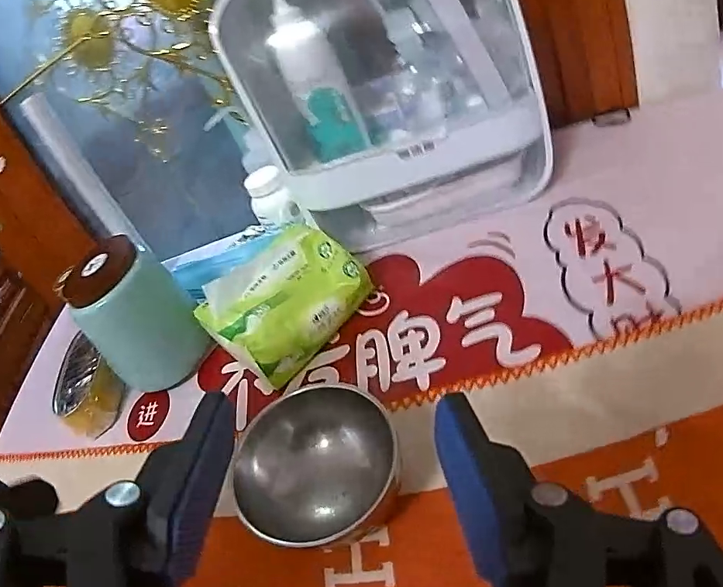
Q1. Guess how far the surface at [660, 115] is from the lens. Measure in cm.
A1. 46.5 centimeters.

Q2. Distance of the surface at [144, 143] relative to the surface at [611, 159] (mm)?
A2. 579 millimeters.

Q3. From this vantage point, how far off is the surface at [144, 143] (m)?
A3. 0.568 meters.

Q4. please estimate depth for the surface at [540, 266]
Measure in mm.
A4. 386 millimeters.

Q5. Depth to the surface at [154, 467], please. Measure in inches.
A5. 3.5 inches.

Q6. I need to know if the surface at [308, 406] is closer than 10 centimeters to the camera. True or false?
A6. False.

